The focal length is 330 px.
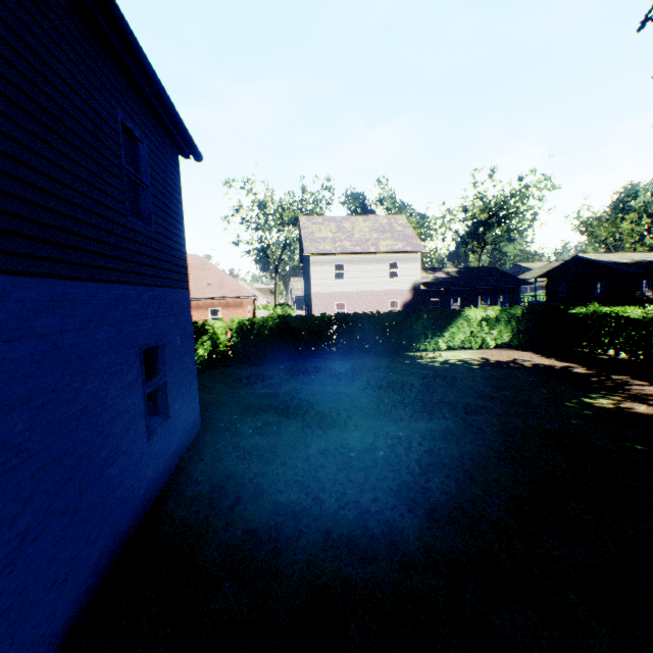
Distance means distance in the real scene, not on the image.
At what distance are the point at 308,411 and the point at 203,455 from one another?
10.3ft

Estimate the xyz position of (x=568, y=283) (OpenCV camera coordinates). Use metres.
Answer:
(29.53, -5.28, 39.78)

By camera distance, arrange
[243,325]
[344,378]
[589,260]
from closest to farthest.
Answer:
[344,378], [243,325], [589,260]

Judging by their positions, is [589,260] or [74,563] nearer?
[74,563]

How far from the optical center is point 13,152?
2.85m

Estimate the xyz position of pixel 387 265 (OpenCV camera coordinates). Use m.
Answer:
(5.56, -5.56, 29.91)

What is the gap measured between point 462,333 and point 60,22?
17.3 meters

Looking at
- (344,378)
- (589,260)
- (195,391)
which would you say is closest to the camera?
(195,391)

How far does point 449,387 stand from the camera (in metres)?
11.0

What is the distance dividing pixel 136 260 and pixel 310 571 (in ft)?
16.4

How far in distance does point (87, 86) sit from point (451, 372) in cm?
1277

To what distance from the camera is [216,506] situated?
513 centimetres

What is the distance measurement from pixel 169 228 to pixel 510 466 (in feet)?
26.6

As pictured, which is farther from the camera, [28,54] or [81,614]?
[81,614]

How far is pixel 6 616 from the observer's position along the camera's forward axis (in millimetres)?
2539

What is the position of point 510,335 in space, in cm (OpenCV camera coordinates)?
(974, 46, 1727)

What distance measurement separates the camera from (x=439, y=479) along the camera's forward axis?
564cm

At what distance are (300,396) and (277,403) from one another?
915 millimetres

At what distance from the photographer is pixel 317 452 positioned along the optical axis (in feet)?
22.2

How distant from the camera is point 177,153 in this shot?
24.8 ft

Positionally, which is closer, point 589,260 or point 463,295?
point 463,295

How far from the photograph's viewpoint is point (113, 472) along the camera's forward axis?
4.17m

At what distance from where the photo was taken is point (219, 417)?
8.99 m
